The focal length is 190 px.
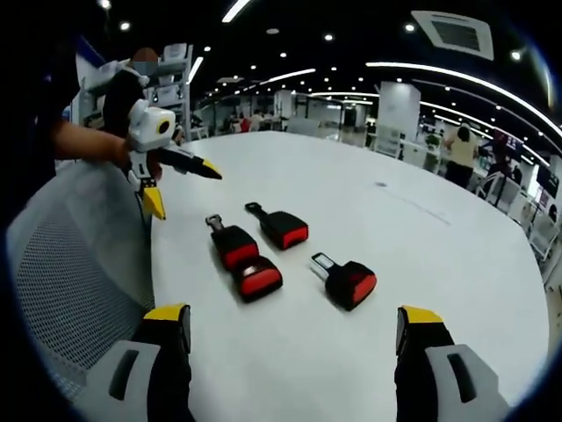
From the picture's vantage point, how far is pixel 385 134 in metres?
2.908

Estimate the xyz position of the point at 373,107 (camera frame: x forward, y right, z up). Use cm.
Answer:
(455.8, 268.2, 338.1)

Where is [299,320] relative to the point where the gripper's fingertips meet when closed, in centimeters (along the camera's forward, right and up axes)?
(5.3, 1.0, -4.9)

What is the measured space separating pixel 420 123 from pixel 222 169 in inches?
223.70

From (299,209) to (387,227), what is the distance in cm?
18.4

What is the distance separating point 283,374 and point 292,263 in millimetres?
150

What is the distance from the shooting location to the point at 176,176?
58.1 cm

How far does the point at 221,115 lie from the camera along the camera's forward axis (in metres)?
5.287

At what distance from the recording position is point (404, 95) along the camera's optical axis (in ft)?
11.437

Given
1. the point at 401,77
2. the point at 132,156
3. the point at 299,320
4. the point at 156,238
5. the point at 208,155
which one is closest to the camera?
the point at 299,320

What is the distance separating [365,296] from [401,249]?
141mm

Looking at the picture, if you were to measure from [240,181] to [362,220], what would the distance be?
34.5 centimetres

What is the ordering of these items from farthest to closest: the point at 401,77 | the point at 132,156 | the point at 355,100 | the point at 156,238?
the point at 355,100 → the point at 401,77 → the point at 156,238 → the point at 132,156

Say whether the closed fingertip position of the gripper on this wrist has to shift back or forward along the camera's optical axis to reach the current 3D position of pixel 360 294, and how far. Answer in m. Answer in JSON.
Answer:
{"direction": "forward", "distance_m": 0.053}

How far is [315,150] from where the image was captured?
3.037 ft

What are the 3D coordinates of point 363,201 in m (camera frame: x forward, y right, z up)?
(0.426, 0.188, 0.038)

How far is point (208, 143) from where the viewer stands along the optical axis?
1.209m

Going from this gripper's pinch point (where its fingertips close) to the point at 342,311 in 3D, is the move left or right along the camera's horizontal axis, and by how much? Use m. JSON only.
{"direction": "right", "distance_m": 0.060}

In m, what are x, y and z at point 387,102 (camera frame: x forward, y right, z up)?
(3.932, 2.844, 3.235)

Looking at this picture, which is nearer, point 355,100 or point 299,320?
point 299,320

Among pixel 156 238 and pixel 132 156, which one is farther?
pixel 156 238

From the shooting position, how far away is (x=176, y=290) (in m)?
0.197

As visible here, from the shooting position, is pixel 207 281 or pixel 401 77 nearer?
pixel 207 281

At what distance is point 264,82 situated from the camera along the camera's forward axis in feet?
17.042

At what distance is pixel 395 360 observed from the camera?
124mm

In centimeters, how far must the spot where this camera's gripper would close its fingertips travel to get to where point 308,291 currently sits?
9.3

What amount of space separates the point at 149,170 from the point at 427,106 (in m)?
6.102
